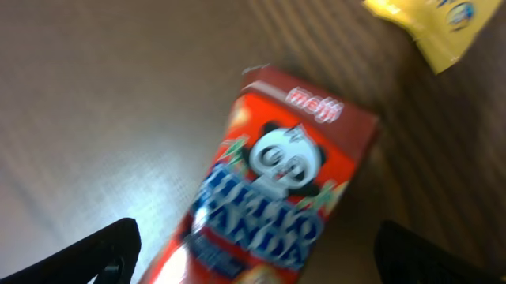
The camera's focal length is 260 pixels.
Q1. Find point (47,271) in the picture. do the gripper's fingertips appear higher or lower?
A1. Higher

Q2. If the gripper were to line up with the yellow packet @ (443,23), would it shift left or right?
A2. Right

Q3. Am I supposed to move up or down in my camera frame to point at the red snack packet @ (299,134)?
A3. Up

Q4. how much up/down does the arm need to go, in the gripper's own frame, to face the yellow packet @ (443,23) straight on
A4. Up 70 mm

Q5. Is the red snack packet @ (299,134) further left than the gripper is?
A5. No

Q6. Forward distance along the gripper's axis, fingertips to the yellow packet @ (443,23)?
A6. 83 mm

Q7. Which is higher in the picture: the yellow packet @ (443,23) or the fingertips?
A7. The yellow packet @ (443,23)

